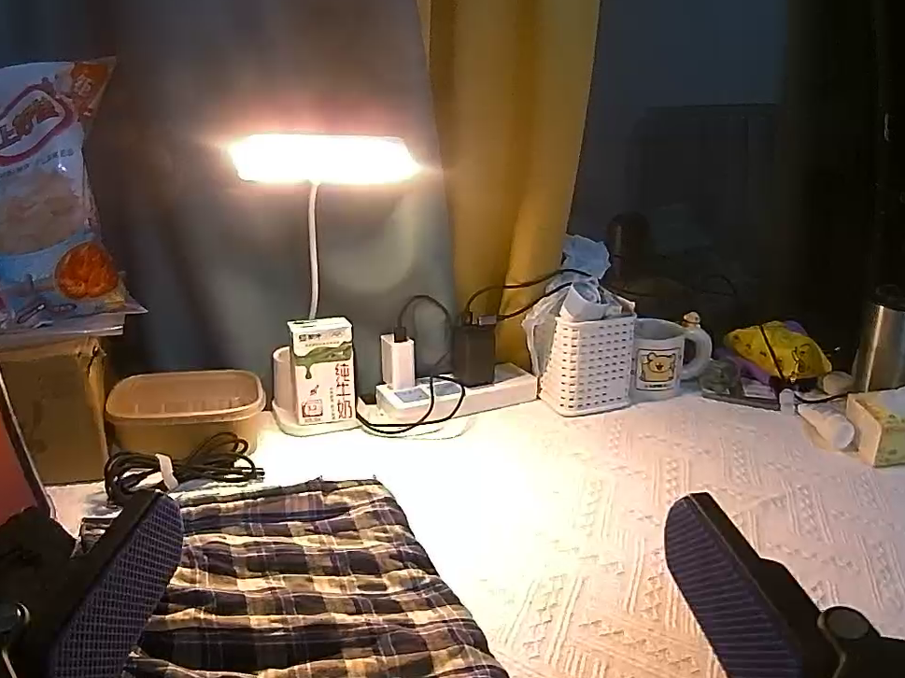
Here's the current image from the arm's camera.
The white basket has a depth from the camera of 62.1 centimetres.
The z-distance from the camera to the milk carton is 59.3 centimetres.
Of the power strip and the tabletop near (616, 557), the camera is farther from the power strip.
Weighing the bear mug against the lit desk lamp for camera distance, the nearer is the lit desk lamp.
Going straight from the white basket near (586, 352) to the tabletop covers 27.0 centimetres.
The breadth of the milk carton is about 6.4 centimetres.
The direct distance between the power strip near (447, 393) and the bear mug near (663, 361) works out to 26.8 centimetres.
